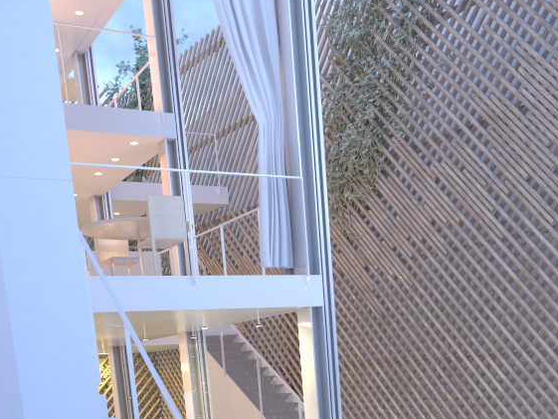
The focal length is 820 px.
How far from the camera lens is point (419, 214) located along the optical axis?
6.54 meters

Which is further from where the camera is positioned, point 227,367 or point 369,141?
point 227,367

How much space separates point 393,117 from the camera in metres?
6.86

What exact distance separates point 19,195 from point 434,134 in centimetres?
479

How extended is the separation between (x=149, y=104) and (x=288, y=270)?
232 inches

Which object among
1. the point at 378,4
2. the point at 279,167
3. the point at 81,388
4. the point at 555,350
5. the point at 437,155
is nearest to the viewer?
the point at 81,388

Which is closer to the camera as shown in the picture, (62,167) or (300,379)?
(62,167)

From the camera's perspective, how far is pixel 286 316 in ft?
26.1

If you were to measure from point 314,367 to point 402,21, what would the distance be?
314 centimetres

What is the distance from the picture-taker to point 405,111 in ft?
22.2

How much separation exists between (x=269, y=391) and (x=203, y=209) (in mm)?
2156

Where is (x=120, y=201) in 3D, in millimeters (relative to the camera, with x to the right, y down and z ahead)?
(-1484, -36, 8432)

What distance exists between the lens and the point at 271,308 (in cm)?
455

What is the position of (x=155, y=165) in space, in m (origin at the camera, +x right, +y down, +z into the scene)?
(-1.45, -0.44, 10.73)

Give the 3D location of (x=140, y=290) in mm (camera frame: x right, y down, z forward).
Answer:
(-676, 380, 4195)

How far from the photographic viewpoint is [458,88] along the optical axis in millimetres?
6325

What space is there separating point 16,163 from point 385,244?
492cm

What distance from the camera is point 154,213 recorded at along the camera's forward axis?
14.7 feet

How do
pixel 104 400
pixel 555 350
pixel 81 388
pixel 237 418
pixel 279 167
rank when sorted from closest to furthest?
pixel 81 388 → pixel 104 400 → pixel 279 167 → pixel 555 350 → pixel 237 418

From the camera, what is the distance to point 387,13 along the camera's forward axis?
276 inches

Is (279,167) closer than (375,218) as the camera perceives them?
Yes

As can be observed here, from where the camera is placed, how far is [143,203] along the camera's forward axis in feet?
28.2

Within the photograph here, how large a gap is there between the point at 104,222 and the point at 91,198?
3.56 m
